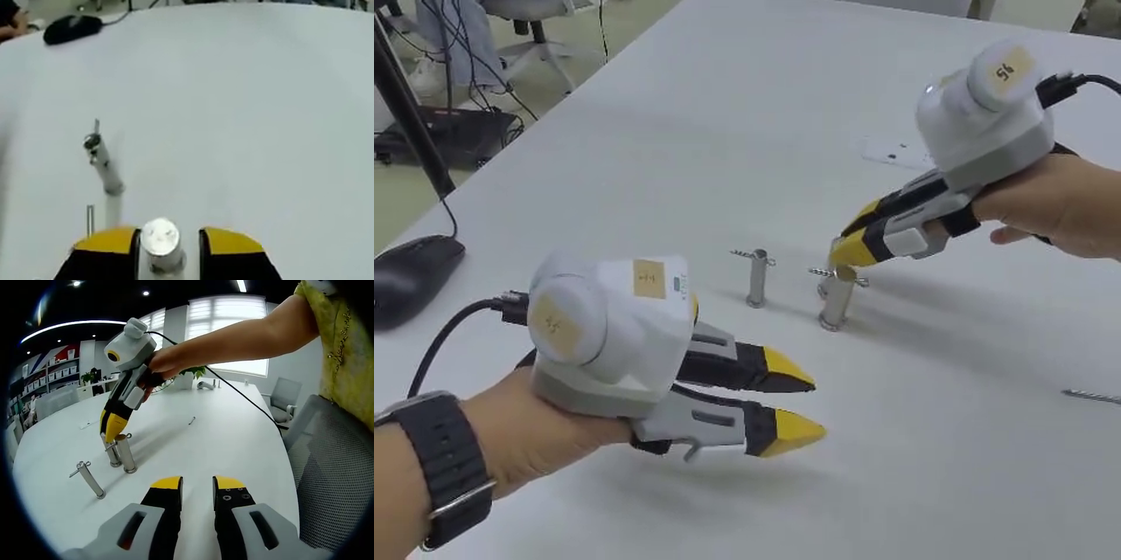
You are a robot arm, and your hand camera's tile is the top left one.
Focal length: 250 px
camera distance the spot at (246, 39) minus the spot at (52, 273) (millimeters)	208
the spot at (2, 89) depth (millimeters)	290
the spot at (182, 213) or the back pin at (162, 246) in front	back pin at (162, 246)
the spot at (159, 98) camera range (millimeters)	267
